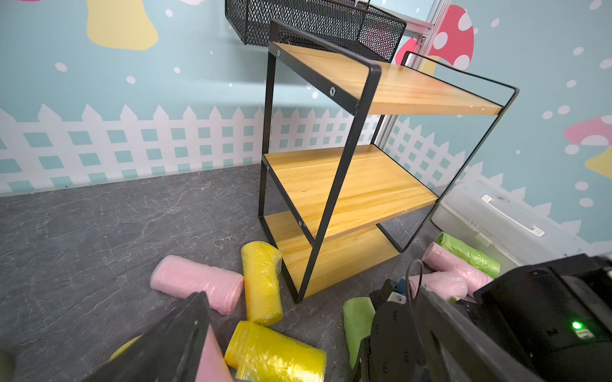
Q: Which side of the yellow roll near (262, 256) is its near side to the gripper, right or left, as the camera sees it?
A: Right.
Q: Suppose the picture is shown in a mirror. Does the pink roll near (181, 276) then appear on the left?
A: No.
